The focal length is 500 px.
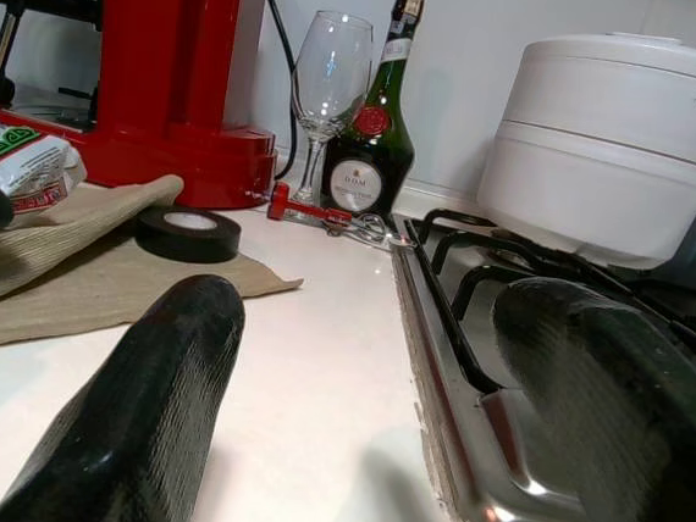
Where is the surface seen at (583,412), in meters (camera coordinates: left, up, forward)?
(-0.036, -0.023, 0.076)

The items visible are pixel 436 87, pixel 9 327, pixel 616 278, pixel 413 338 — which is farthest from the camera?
pixel 436 87

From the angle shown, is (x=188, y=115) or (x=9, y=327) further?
(x=188, y=115)

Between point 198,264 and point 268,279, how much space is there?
47 millimetres

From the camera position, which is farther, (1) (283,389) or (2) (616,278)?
(2) (616,278)

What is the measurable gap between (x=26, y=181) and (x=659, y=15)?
72.2 centimetres

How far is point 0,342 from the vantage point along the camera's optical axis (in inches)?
7.29

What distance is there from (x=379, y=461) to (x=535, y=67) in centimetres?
40.7

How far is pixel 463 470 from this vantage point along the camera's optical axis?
0.566 feet

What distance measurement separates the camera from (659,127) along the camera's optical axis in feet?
1.300

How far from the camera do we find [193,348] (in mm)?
70

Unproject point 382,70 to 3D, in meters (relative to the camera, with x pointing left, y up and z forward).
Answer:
(-0.037, 0.209, 0.537)

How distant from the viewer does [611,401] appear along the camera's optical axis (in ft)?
0.223

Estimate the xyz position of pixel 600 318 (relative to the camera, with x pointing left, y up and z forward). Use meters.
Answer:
(-0.037, -0.009, 0.074)

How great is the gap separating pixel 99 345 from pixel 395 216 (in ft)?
1.434

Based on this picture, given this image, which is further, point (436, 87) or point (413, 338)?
point (436, 87)

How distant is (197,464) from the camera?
0.246ft

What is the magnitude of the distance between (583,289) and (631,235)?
39.2cm

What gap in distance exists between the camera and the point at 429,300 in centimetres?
32.9

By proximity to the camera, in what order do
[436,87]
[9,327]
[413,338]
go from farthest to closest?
[436,87]
[413,338]
[9,327]

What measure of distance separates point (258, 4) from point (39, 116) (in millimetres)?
250

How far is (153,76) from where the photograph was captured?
1.371 ft

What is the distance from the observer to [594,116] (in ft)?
1.346
